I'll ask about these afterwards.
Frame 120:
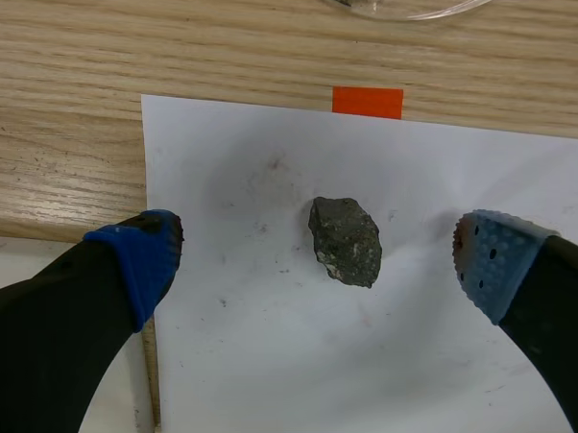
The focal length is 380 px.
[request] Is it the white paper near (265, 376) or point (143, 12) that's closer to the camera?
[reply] point (143, 12)
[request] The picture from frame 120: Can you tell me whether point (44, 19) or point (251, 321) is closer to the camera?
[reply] point (44, 19)
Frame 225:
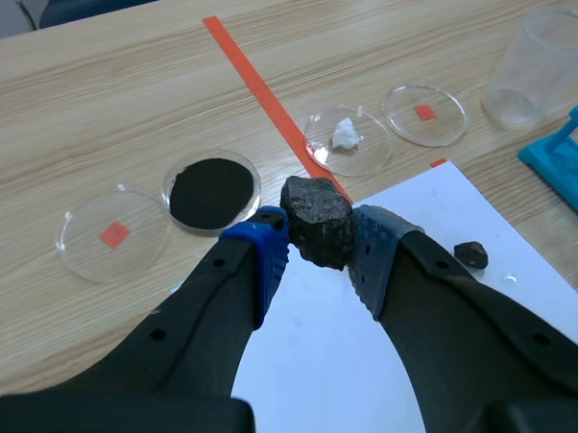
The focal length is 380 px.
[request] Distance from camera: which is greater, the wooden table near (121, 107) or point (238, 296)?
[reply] the wooden table near (121, 107)
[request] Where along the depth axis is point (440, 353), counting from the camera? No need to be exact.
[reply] 9 centimeters
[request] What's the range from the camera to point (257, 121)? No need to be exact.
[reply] 40 centimeters
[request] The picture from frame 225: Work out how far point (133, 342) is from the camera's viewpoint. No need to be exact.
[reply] 8 centimeters
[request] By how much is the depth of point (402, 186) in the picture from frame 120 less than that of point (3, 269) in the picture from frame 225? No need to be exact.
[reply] 18 centimeters
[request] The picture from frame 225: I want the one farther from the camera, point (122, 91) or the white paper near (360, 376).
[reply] point (122, 91)
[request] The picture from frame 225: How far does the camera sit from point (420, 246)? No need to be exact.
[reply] 11 centimeters
